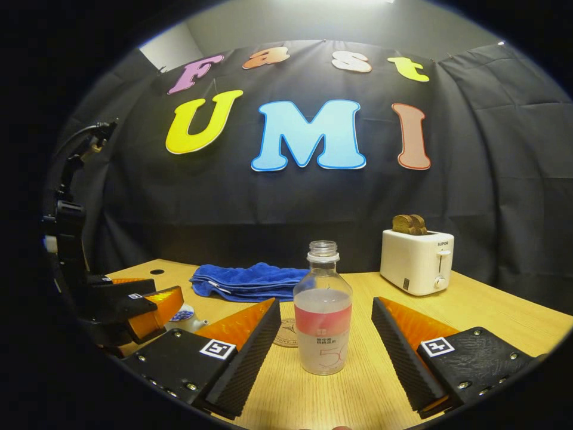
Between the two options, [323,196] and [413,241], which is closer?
[413,241]

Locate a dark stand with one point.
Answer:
[64, 215]

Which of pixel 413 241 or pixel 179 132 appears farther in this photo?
pixel 179 132

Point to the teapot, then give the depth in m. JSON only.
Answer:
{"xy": [185, 318], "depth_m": 0.207}

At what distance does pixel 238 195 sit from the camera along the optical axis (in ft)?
1.994

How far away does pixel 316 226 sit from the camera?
0.575m

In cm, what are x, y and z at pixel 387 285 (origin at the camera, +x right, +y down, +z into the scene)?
(26.7, 22.2, 43.5)

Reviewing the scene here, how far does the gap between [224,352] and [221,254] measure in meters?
0.604

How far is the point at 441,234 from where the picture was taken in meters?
0.339

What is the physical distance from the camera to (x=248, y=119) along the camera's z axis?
0.605 meters

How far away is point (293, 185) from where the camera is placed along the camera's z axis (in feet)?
1.898

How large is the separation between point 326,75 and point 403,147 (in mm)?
468

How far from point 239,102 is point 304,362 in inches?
33.80

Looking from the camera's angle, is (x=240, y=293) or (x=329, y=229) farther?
(x=329, y=229)

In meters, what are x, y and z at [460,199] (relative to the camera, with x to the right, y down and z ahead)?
(0.640, -0.076, 0.493)

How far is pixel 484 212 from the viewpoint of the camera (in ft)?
1.524

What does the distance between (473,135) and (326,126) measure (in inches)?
27.64

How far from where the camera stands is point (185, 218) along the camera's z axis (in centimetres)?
62.8

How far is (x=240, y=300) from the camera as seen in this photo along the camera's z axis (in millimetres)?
398

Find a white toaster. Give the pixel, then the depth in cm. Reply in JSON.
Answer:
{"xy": [416, 263], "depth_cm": 33.4}
